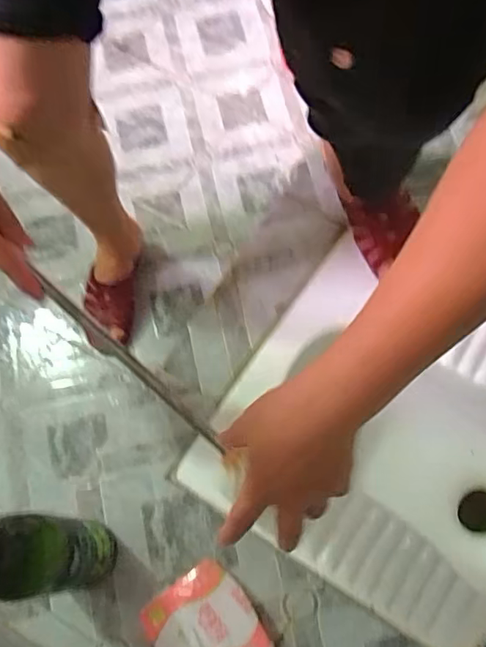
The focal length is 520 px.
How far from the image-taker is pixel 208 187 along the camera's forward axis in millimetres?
1069

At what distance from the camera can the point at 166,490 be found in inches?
23.79

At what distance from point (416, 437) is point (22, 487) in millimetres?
640

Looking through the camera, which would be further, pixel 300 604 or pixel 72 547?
pixel 300 604

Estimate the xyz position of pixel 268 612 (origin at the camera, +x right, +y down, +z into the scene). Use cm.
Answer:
(2.9, 32.2, 53.5)

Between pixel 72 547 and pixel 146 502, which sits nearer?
pixel 72 547

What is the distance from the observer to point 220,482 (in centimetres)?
59.8

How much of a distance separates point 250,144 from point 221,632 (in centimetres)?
90.7

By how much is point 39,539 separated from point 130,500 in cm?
15.4

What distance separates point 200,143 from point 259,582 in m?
0.851

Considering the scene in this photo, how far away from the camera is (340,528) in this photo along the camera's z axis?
0.569m

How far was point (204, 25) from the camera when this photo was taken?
1.223 meters

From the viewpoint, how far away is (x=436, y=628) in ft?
1.661

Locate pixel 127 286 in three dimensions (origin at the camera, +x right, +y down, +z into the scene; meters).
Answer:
(-0.199, -0.056, 0.971)

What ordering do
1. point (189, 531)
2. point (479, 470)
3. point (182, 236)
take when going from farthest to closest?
point (182, 236) > point (479, 470) > point (189, 531)

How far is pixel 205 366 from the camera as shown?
2.173 feet

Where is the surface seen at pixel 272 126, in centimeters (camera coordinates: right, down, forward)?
(6.7, -38.3, 111.2)

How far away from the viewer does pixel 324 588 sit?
53.7 cm

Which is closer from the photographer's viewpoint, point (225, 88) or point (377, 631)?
point (377, 631)

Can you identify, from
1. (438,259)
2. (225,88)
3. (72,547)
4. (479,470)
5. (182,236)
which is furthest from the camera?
(225,88)

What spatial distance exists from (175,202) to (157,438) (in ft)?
1.848

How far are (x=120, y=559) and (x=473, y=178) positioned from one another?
20.78 inches

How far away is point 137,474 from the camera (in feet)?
2.025
